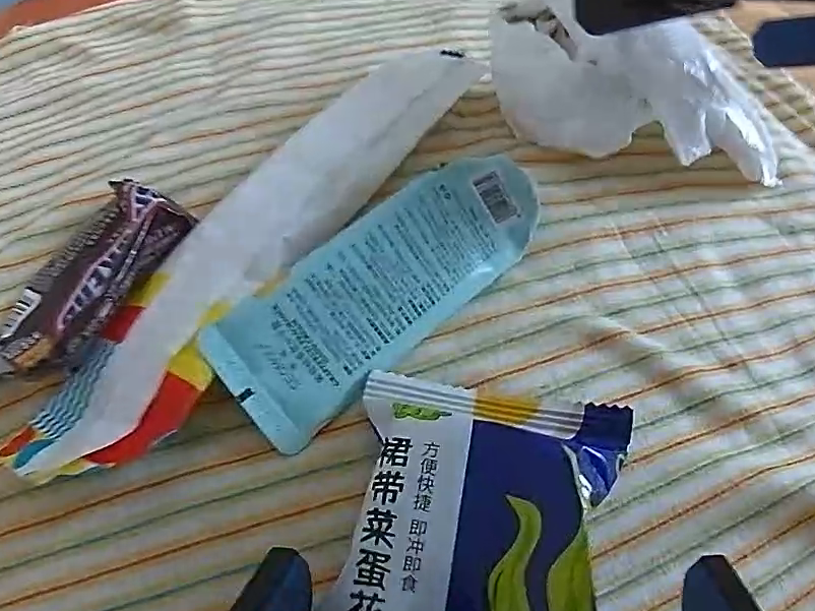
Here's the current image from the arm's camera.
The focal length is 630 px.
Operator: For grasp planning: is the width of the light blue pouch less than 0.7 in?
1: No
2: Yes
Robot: 1: No
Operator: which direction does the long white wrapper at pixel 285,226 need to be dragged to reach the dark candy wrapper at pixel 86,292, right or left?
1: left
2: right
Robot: 1: left
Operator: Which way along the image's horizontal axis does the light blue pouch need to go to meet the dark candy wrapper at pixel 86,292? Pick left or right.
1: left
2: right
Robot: 1: left
